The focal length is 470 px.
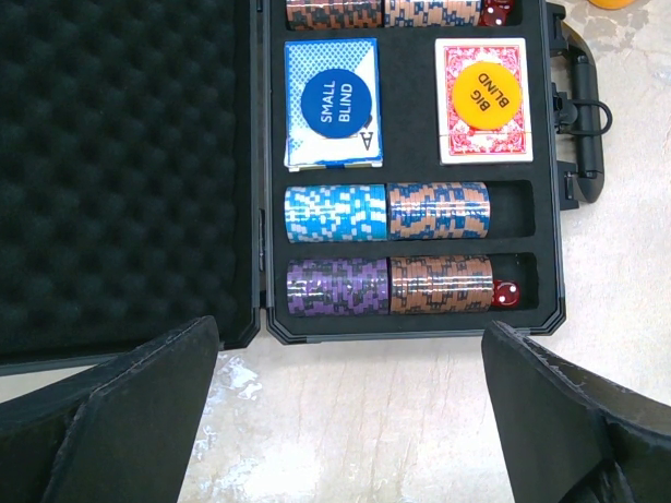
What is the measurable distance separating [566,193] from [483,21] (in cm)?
14.2

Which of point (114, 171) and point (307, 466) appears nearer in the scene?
point (114, 171)

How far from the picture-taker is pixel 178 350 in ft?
0.395

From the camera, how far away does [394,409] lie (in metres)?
0.371

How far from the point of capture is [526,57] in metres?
0.326

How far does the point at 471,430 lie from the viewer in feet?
1.202

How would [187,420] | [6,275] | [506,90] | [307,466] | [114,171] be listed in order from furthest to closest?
[307,466], [506,90], [114,171], [6,275], [187,420]

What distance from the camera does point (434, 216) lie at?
0.311 m

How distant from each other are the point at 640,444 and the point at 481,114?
295mm

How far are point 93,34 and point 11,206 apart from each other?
11.2 cm

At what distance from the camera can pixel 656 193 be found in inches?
14.64

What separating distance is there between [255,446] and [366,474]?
89 mm

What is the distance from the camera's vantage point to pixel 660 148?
0.374 meters

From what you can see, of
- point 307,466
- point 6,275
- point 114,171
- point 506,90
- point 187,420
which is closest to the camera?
point 187,420

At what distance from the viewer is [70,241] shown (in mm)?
272

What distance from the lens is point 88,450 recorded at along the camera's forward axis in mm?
84

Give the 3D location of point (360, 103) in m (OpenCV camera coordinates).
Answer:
(0.018, -0.102, 0.324)

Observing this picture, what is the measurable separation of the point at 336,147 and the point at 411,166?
54 millimetres

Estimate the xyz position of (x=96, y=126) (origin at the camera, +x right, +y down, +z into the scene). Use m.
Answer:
(-0.139, -0.074, 0.286)

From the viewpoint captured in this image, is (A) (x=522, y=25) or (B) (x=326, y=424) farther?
(B) (x=326, y=424)

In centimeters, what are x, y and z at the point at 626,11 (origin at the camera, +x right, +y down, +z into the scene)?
(25.2, -20.8, 38.5)

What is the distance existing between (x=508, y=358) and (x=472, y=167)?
9.21 inches

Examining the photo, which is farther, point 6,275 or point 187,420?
point 6,275
